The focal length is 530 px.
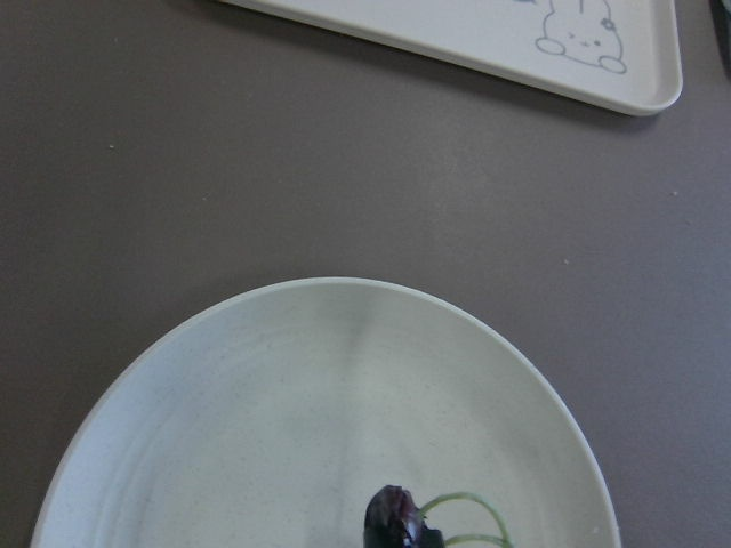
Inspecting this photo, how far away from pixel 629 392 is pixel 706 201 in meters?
0.130

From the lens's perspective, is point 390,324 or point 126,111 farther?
point 126,111

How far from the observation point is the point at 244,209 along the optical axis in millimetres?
245

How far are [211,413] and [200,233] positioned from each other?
80mm

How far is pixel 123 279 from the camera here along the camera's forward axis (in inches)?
8.77

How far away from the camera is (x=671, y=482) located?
0.238 m

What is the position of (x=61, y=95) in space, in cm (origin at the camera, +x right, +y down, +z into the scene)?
(-14.2, -8.5, 24.7)

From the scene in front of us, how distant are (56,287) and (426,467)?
0.549 feet

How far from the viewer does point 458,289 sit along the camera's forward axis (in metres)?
0.252

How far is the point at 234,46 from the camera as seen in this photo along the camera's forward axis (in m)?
0.276

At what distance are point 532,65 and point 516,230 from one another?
109mm

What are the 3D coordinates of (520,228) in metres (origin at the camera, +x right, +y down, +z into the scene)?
(0.079, -0.025, 0.271)

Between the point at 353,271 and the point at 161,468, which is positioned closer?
the point at 161,468

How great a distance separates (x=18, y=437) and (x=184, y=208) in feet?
0.363

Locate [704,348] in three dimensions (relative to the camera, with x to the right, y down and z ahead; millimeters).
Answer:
(170, 36, 267)

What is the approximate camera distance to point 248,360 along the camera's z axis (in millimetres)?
210

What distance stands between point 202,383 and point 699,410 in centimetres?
22.9

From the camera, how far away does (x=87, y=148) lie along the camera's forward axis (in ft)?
0.788

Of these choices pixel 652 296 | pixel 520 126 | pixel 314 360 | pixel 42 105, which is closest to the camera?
pixel 314 360

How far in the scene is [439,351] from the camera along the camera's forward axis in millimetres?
222

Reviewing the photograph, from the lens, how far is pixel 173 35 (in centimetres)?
27.1

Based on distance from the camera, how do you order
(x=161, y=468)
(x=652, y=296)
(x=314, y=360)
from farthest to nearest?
(x=652, y=296)
(x=314, y=360)
(x=161, y=468)
